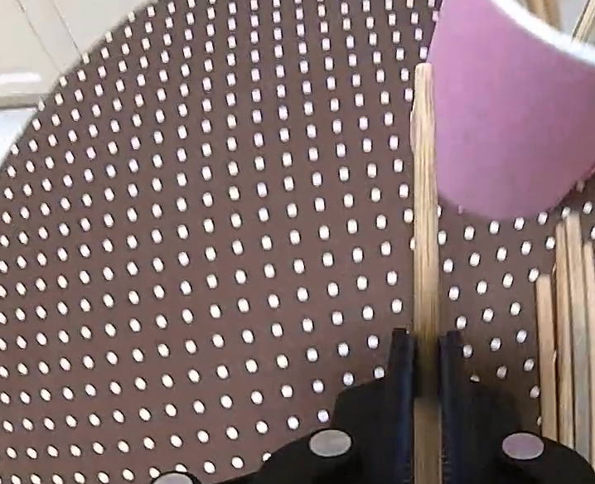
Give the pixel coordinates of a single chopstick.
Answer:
(424, 205)

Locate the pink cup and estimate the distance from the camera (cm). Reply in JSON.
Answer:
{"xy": [540, 106], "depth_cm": 12.8}

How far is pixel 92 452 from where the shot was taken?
0.18 metres

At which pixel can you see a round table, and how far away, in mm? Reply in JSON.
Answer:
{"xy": [159, 305], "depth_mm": 202}

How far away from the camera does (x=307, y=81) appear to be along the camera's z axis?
0.23 metres

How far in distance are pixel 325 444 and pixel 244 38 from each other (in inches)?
8.29

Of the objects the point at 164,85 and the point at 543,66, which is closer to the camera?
the point at 543,66

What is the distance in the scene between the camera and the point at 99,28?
0.81 meters

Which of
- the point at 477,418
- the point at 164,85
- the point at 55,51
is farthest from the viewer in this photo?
the point at 55,51

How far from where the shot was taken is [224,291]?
0.20 m

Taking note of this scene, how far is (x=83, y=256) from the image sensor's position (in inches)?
8.31

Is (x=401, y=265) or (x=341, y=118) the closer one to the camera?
(x=401, y=265)

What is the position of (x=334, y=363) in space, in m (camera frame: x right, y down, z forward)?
(0.013, 0.045, 0.189)

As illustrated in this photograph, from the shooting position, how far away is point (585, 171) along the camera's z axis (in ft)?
0.53

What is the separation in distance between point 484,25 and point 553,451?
0.347 feet

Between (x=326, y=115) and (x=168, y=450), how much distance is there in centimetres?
15.5

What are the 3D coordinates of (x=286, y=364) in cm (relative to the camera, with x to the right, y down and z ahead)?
(-0.5, 4.6, 19.1)

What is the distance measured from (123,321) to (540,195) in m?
0.17

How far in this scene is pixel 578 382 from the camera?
6.87 inches

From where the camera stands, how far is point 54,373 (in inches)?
7.70
